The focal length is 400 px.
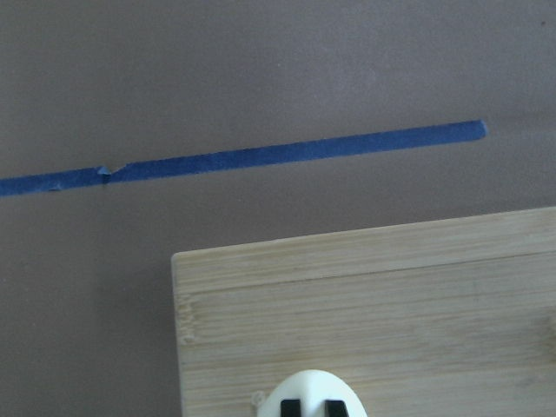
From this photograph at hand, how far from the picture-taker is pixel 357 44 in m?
0.214

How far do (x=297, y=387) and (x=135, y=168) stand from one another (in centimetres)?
13.6

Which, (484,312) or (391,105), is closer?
(484,312)

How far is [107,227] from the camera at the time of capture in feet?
0.693

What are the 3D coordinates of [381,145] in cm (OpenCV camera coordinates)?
(5.2, -3.2, 20.5)

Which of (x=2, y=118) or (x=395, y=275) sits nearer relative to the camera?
(x=395, y=275)

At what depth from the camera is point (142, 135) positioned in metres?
0.217

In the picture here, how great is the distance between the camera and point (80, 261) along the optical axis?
21.0 centimetres

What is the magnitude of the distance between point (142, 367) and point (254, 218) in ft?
0.305

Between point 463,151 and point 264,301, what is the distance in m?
0.123

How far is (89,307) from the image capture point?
0.206 m

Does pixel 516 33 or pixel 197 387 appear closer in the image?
pixel 197 387

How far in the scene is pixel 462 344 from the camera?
0.567 feet

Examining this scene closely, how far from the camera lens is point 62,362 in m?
0.204

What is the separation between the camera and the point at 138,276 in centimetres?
20.6

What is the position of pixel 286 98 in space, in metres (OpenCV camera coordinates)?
(0.004, -0.058, 0.213)

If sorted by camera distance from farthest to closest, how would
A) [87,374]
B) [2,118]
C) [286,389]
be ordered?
[2,118]
[87,374]
[286,389]

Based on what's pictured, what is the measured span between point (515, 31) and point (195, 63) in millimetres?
169

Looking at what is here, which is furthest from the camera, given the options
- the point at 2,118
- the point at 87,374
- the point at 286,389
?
the point at 2,118

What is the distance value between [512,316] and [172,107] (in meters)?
0.193

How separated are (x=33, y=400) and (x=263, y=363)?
123mm

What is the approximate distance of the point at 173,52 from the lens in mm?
222

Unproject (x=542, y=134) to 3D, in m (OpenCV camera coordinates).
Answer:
(0.131, -0.036, 0.200)
